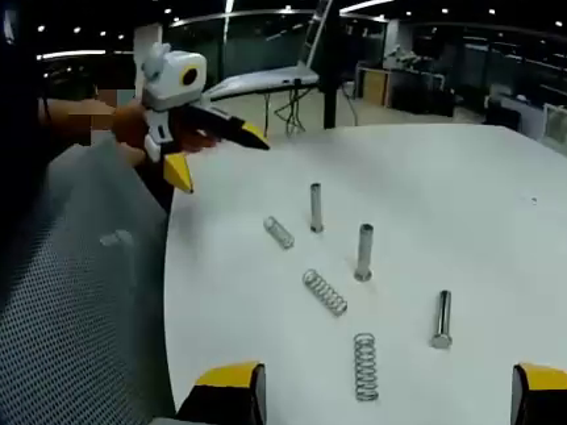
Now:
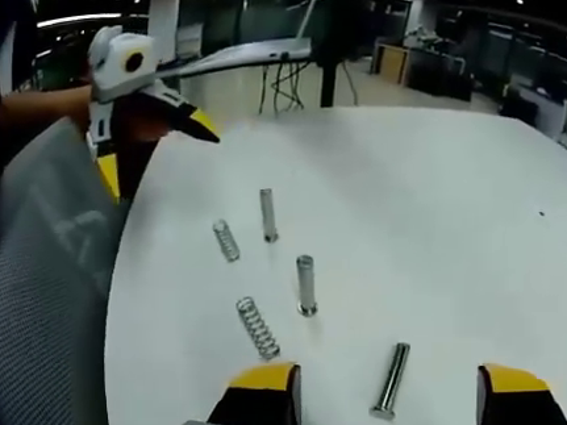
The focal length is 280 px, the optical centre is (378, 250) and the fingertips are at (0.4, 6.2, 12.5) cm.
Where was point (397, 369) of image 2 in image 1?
[444, 309]
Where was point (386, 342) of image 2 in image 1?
[430, 293]
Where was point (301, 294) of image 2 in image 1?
[359, 262]
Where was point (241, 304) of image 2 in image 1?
[306, 276]
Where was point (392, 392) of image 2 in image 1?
[444, 324]
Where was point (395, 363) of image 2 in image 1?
[442, 305]
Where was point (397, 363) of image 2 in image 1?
[444, 305]
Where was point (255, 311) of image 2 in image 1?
[320, 279]
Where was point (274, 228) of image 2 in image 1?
[320, 219]
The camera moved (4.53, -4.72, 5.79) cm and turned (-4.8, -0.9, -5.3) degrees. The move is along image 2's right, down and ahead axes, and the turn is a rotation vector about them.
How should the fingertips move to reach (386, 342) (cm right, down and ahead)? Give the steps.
In image 1: (430, 293)
Lens distortion: small
Corrected for the turn = (430, 293) rotated by (4.8, 0.9, 5.3) degrees = (431, 274)
Disparity in y = 274 - 342 = -68 px
Pixels from centre = 274 - 250 = 24 px
Depth = (focal length × move down - pixels from centre × move ahead) / disparity = (280 × (-4.72) - 24 × 5.79) / (-68) = (-1321.6 - 138.96) / (-68) = -1460.56 / (-68) = 21.5 cm
Right of the camera ≈ 0.6 cm
Down from the camera ≈ 7.4 cm
Offset = (right, down, depth) - fingertips = (0.6, 7.4, 21.5) - (0.4, 6.2, 12.5) = (0.2, 1.2, 9.0) cm
Is that point where the fingertips would close? no
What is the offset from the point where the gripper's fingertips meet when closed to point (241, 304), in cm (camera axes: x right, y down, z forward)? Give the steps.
In image 1: (306, 276)
Lens distortion: too large to triangulate
Estimated depth ≈ 20.3 cm
Right of the camera ≈ -11.0 cm
Down from the camera ≈ 4.4 cm
Offset = (right, down, depth) - fingertips = (-11.0, 4.4, 20.3) - (0.4, 6.2, 12.5) = (-11.4, -1.8, 7.8) cm
Is that point where the fingertips would close? no
